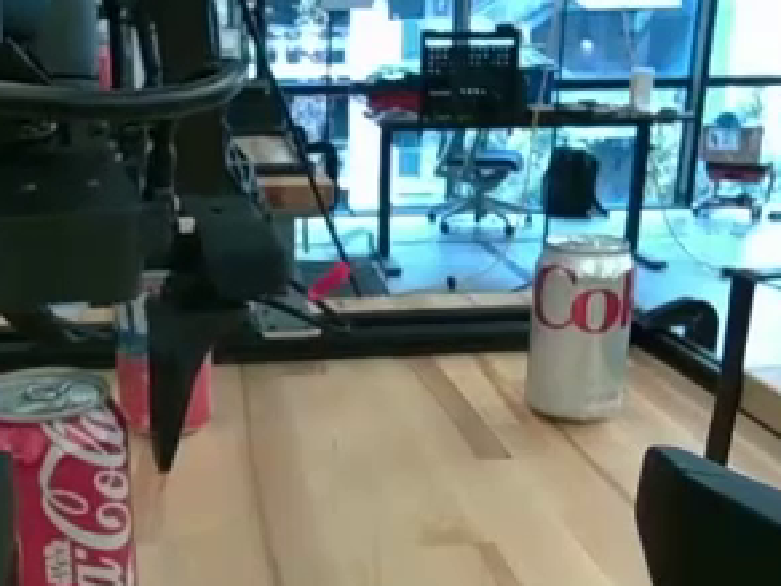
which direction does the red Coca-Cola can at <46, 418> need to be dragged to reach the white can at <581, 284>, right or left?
Right.
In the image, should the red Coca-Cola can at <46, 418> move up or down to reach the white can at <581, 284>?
Up.
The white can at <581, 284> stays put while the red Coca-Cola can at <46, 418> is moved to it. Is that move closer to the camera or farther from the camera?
Farther.
